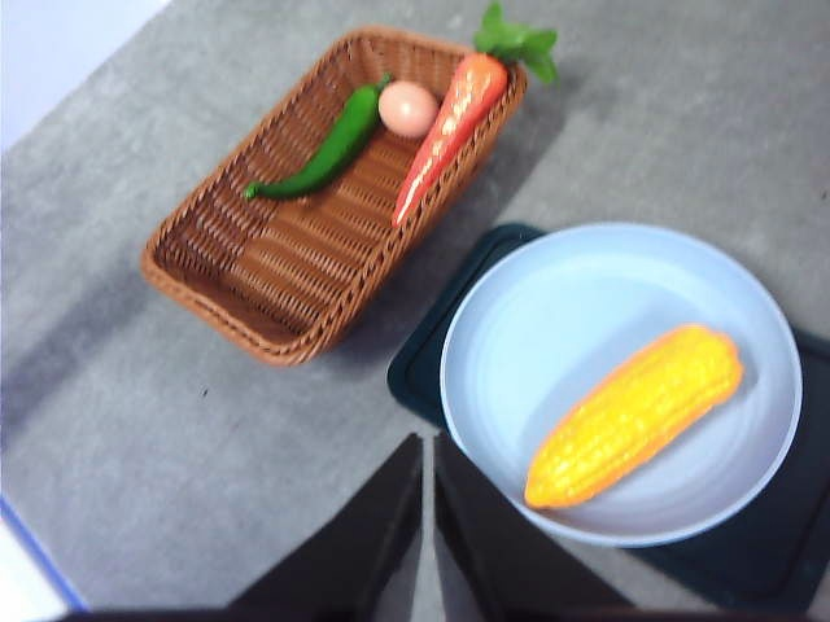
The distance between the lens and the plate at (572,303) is 39.8 cm.
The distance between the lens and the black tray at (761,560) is 29.9 cm.
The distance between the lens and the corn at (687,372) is 30.7 cm.
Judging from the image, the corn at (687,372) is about 13.8 cm long.
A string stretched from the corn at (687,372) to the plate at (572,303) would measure 10.5 cm.
